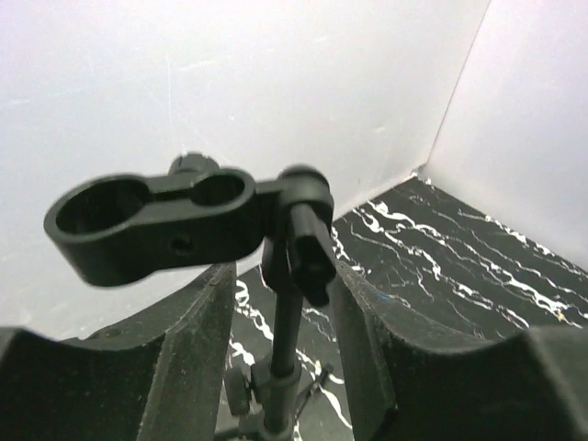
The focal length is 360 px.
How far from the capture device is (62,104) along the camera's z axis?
21.2 centimetres

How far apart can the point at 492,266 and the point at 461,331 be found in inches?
4.81

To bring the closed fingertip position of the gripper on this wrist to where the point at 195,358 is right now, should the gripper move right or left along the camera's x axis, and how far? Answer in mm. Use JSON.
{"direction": "left", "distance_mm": 20}

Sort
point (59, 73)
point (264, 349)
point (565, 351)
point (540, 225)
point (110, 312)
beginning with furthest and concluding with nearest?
point (540, 225), point (264, 349), point (110, 312), point (59, 73), point (565, 351)

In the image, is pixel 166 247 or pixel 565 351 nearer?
pixel 565 351

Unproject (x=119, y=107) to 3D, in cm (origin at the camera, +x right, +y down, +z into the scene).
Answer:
(-11.0, -7.7, 23.5)

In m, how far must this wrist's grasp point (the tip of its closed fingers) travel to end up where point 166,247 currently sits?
0.069

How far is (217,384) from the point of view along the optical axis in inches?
4.58

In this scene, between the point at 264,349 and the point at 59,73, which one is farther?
the point at 264,349

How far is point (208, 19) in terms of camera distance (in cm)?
24.3

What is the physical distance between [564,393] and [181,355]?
0.065 meters

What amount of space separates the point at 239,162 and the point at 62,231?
26.2cm

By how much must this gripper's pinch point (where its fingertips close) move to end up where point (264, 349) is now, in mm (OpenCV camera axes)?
(-21, 105, 201)

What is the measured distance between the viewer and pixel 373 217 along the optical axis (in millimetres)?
514

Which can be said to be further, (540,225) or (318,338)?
(540,225)

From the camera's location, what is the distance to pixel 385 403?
73 mm

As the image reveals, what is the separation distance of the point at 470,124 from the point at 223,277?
0.543 m

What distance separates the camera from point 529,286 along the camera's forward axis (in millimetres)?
438

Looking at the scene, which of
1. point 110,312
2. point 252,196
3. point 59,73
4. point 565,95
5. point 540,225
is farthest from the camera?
point 540,225

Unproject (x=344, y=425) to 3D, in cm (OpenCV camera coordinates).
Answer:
(4.8, 17.2, 30.4)

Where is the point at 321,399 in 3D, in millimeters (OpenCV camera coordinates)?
(30, 157, 319)

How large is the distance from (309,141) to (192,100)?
0.500 ft

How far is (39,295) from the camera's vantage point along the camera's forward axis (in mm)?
267

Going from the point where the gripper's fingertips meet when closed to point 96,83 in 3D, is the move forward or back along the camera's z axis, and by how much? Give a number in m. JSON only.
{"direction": "forward", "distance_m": 0.069}

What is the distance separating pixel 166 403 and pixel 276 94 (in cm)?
29.3

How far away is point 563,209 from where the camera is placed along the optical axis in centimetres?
48.5

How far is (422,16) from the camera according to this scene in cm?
39.8
